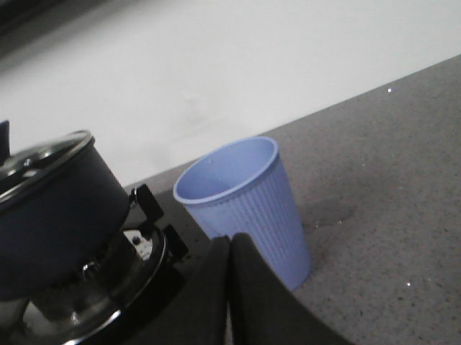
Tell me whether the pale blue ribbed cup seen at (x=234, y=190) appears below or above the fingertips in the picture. In the picture, the pale blue ribbed cup seen at (x=234, y=190) is above the fingertips.
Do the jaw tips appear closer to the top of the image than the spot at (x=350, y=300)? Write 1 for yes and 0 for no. 1.
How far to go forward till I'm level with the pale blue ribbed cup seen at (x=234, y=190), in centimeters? Close to 9.5 cm.
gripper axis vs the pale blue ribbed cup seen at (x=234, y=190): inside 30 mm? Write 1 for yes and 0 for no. 1
